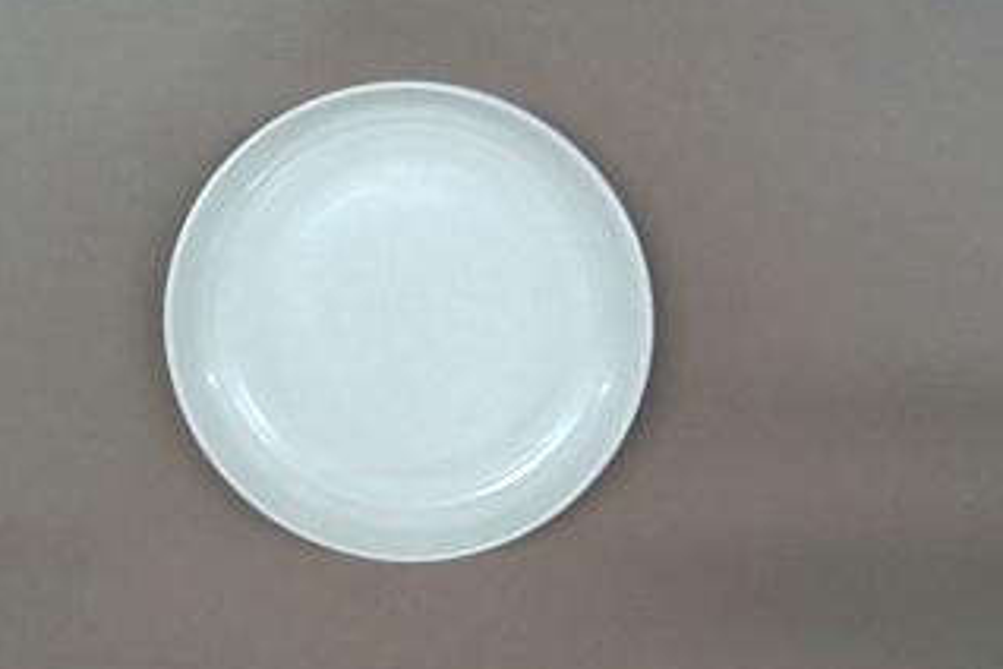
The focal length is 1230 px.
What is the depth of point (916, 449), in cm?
53.6
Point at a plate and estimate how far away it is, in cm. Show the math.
Location: (414, 313)
Opposite edges: (165, 321), (651, 321)
Span in the image = 651 - 165 = 486 px
Real span: about 19.8 cm
Distance = focal length * real span / span in the image = 1230 * 19.8 / 486 = 50.1 cm
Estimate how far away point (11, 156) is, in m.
0.51
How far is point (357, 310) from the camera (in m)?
0.52
